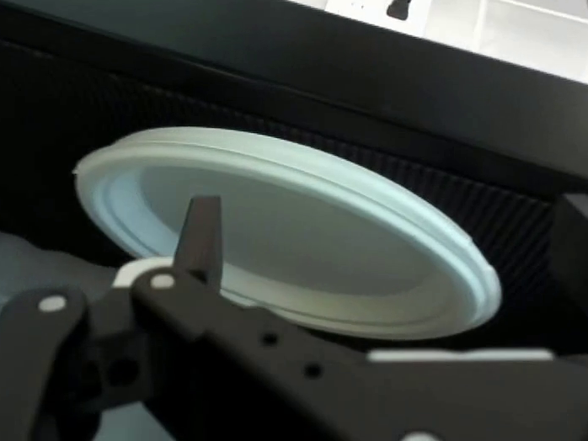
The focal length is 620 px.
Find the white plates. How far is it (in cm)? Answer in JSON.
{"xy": [287, 235], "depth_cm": 32.4}
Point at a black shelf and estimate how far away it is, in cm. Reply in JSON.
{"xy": [153, 3], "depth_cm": 27.2}
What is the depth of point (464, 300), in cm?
29.0
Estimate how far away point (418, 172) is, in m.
0.267
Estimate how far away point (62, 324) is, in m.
0.101
